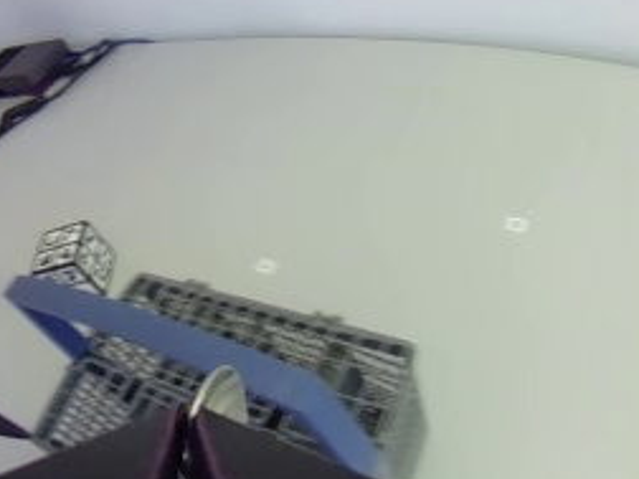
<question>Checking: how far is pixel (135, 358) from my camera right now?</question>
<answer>Along the camera's viewing axis, pixel (135, 358) is 14in out.</answer>
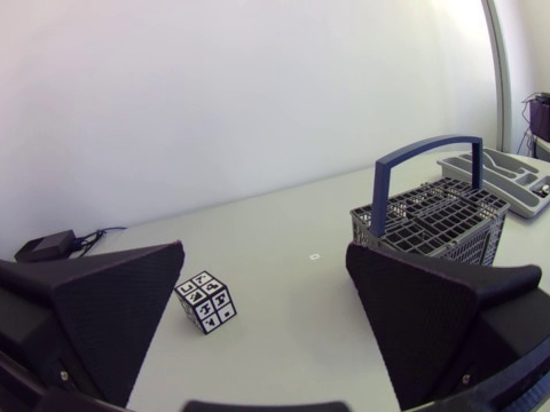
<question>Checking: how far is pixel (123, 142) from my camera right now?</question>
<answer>Along the camera's viewing axis, pixel (123, 142) is 26in out.</answer>
